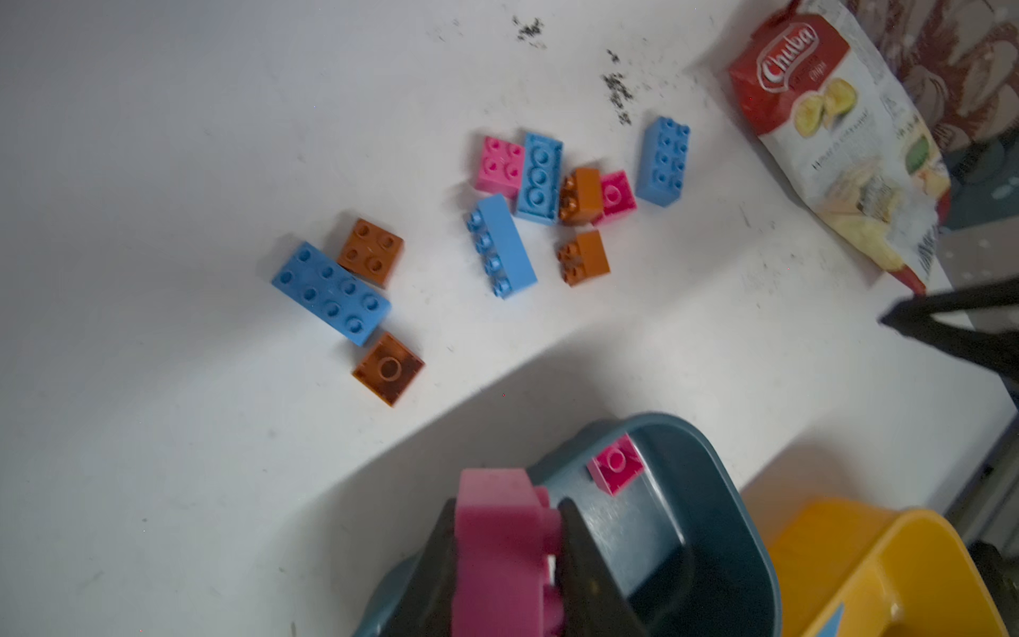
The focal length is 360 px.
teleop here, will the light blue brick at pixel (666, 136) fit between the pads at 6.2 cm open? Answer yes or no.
yes
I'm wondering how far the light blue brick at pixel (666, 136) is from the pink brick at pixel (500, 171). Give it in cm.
14.8 cm
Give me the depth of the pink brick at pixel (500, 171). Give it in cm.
26.2 cm
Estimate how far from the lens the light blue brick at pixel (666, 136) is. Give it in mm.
298 mm
